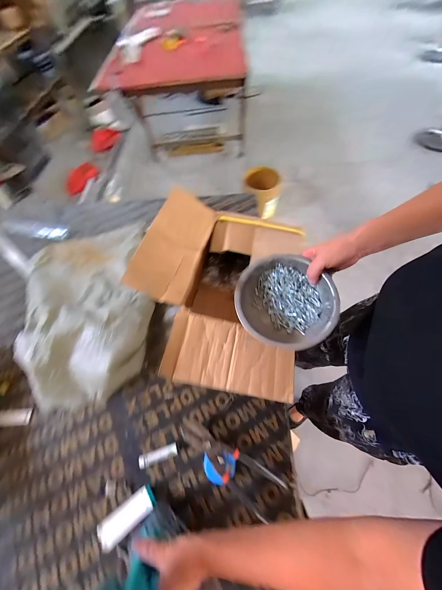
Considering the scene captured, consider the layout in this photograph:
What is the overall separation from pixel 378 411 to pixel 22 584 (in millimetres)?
785

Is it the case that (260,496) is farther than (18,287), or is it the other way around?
(18,287)

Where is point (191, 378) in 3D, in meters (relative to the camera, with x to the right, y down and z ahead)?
(-0.060, 0.167, 0.435)

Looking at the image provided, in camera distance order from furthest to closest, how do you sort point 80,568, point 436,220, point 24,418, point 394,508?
point 394,508 > point 24,418 > point 80,568 > point 436,220

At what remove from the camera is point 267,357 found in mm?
446

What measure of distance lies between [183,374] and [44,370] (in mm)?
360

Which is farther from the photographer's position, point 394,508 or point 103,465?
point 394,508

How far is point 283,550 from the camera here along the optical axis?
0.311 m

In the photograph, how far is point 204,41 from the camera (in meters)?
1.882

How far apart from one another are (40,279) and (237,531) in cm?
80.7

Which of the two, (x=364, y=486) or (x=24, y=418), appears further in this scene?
(x=364, y=486)

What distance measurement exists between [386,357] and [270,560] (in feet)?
1.162

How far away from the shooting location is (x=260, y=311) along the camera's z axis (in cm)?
44.8

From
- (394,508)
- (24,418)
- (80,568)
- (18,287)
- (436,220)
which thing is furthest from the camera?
(394,508)

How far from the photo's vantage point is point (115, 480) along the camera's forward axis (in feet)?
1.637

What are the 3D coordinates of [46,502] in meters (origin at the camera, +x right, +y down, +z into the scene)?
(-0.386, 0.459, 0.483)

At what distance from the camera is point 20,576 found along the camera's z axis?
443mm

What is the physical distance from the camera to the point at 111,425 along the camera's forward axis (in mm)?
551

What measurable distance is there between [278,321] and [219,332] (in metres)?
0.129

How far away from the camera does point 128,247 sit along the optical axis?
2.625 ft

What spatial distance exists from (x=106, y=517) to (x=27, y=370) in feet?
1.227

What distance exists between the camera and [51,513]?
1.558 feet

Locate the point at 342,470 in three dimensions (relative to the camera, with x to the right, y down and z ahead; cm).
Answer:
(59.2, 85.6, 106.6)
